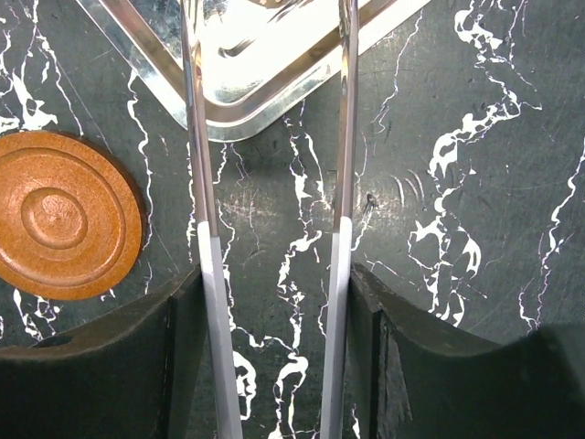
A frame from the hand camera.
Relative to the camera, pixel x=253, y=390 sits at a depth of 30 centimetres.
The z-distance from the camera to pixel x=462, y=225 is 26 centimetres.
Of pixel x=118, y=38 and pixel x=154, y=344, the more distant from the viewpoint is pixel x=118, y=38.
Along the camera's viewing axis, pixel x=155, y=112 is 23 centimetres out.
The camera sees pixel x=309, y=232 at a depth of 26 centimetres.
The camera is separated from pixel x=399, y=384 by 7 centimetres.
